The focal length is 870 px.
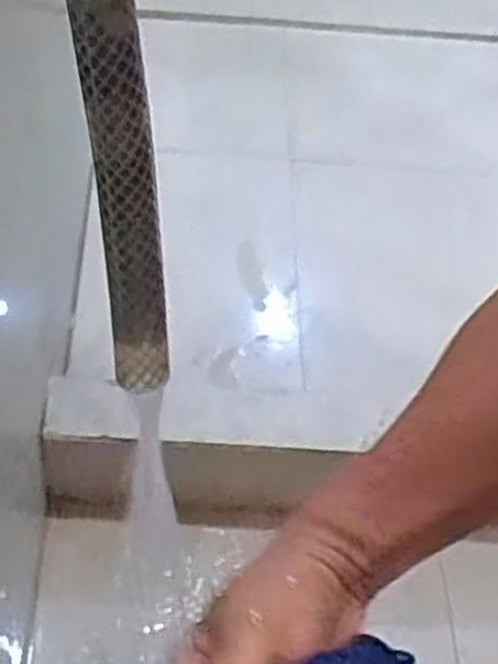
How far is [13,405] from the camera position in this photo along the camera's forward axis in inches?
43.62

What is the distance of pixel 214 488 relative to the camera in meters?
1.158

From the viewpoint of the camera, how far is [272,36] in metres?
1.669

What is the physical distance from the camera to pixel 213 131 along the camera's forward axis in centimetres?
159.5

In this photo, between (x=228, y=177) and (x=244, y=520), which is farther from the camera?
(x=228, y=177)

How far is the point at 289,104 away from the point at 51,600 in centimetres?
99.9

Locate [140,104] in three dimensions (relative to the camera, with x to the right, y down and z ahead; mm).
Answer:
(-34, -71, 263)

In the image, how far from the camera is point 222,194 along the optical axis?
63.94 inches

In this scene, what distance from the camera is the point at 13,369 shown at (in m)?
1.095

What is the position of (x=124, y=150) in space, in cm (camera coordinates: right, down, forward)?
(-3.9, -5.8, 27.0)

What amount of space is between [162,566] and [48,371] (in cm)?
29.1

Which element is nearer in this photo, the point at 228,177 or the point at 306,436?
the point at 306,436

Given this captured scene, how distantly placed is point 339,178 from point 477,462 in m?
1.316

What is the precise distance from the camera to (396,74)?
173.2 centimetres

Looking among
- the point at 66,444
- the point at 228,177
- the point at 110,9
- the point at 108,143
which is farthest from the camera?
the point at 228,177

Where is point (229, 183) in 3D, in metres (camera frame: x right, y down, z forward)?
(-0.037, -0.281, 1.624)

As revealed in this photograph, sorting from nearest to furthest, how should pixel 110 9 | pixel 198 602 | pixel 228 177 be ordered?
pixel 110 9 < pixel 198 602 < pixel 228 177

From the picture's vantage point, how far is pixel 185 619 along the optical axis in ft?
3.810

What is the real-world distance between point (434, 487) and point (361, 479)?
0.035 meters

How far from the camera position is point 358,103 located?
67.38 inches

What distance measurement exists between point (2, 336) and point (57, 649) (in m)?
0.386

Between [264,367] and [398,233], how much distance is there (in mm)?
561

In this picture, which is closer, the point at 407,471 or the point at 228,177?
the point at 407,471
